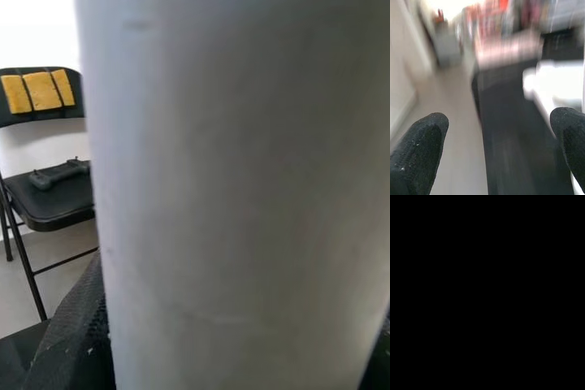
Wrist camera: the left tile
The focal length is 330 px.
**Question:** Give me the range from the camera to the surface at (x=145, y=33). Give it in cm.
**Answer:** 4.4 centimeters

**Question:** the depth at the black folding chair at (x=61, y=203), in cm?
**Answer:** 89.1 centimeters

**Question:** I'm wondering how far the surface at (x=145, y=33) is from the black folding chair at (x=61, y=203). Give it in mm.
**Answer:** 924 millimeters

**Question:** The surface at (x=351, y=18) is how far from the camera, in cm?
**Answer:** 4.2 centimeters

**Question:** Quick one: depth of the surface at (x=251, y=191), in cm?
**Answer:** 4.8 centimeters

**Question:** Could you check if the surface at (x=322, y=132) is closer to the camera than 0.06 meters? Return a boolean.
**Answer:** True

